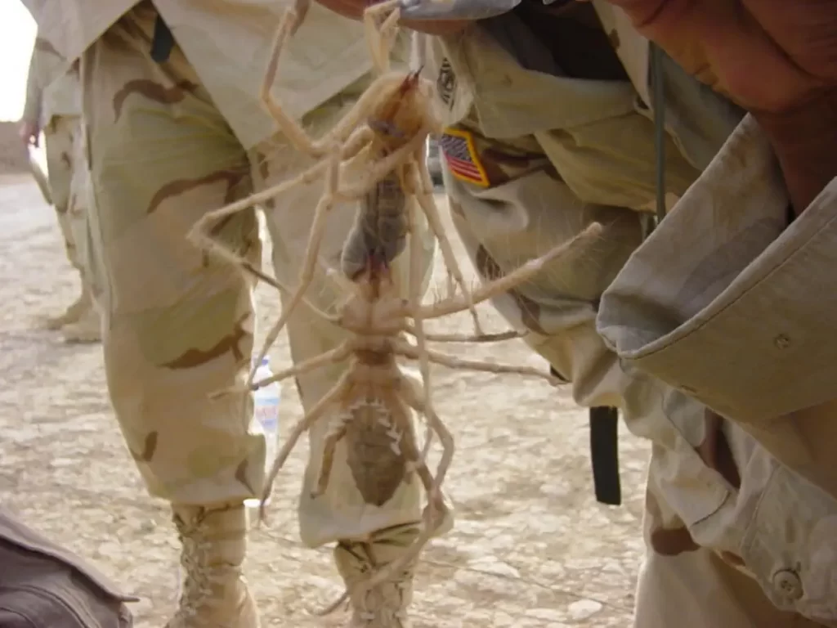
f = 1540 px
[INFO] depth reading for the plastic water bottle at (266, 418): 9.6 ft
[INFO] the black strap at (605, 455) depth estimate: 6.0 ft
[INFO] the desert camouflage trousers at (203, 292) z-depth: 6.8 ft
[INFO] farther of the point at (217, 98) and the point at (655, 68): the point at (217, 98)
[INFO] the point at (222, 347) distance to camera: 6.9 ft
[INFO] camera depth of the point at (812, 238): 4.2 ft
